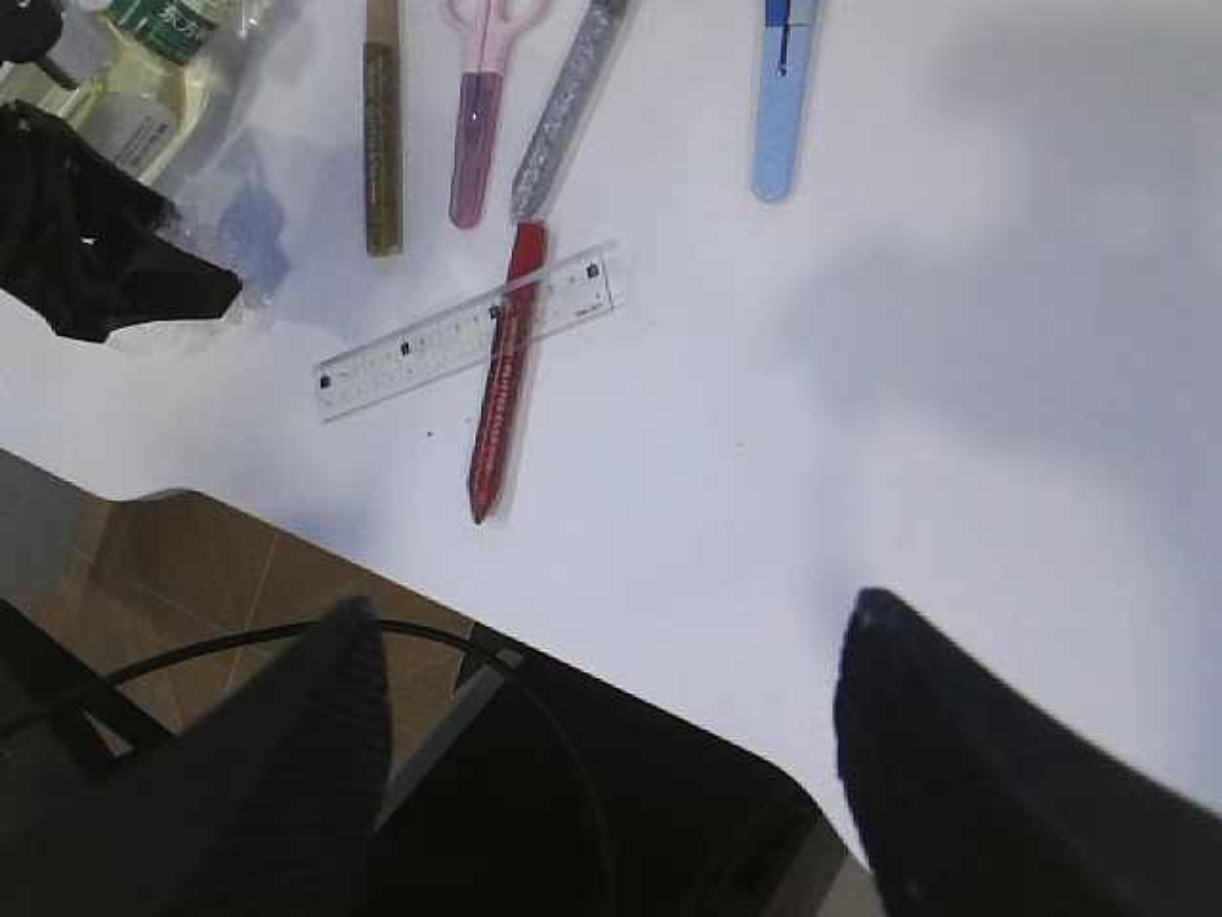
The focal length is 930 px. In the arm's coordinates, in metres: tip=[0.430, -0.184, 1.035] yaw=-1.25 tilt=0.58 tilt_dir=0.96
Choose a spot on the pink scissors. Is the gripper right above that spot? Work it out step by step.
Pink scissors: pixel (489, 33)
Where the gripper would land: (836, 505)
Gap right in the image ~ -0.153 m
Gap up in the image ~ 0.211 m
Image right, in the arm's axes = (cos(yaw), sin(yaw)) = (cos(-1.25), sin(-1.25)) = (0.315, -0.949)
Image up, in the arm's axes = (-sin(yaw), cos(yaw)) = (0.949, 0.315)
Move = gap right * image right + gap up * image up = -0.153 * (0.315, -0.949) + 0.211 * (0.949, 0.315) = (0.152, 0.212) m
New position = tip + move = (0.430, -0.184) + (0.152, 0.212) = (0.582, 0.028) m
Distance to move = sqrt(0.152**2 + 0.212**2) = 0.261 m
Lined up (within 0.02 m)? 0.261 >= 0.02, so no
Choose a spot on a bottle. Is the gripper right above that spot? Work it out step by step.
Bottle: pixel (142, 104)
Where the gripper would land: (836, 505)
Gap right in the image ~ -0.324 m
Gap up in the image ~ 0.191 m
Image right, in the arm's axes = (cos(yaw), sin(yaw)) = (cos(-1.25), sin(-1.25)) = (0.315, -0.949)
Image up, in the arm's axes = (-sin(yaw), cos(yaw)) = (0.949, 0.315)
Move = gap right * image right + gap up * image up = -0.324 * (0.315, -0.949) + 0.191 * (0.949, 0.315) = (0.079, 0.368) m
New position = tip + move = (0.430, -0.184) + (0.079, 0.368) = (0.509, 0.184) m
Distance to move = sqrt(0.079**2 + 0.368**2) = 0.376 m
Lined up (within 0.02 m)? 0.376 >= 0.02, so no
